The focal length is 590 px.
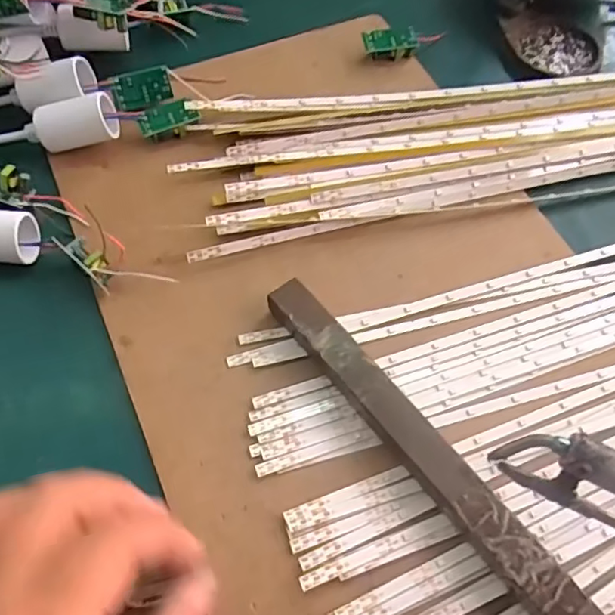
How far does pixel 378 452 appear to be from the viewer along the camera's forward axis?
28.7cm

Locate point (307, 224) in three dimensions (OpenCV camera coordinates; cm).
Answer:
(0.0, -4.8, 34.1)

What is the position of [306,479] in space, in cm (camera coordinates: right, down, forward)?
(-0.1, 8.2, 28.0)

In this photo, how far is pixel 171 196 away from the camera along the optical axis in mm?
361

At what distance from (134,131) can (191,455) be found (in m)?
0.21

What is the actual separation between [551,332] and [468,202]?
0.09 m

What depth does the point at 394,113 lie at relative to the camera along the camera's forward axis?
15.04 inches

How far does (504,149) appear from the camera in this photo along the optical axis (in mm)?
375

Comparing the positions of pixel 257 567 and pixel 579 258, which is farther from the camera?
pixel 579 258

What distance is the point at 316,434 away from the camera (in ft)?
0.95

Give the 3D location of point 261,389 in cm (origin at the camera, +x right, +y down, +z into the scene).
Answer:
(-2.3, 4.2, 29.9)

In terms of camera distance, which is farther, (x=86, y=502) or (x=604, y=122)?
(x=604, y=122)

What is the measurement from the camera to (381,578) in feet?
0.85

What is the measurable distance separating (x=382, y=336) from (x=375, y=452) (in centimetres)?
6.4

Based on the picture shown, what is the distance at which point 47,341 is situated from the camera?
0.31 m

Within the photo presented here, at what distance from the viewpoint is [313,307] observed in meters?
0.31

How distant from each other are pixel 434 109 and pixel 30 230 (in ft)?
0.85

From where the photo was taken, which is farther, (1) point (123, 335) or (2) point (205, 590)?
(1) point (123, 335)

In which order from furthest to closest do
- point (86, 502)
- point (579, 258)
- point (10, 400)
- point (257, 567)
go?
point (579, 258), point (10, 400), point (257, 567), point (86, 502)

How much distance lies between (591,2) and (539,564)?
1.381ft

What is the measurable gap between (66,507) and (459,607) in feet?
0.55

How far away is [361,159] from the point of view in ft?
1.19

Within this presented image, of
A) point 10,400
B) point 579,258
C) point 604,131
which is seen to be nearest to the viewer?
point 10,400
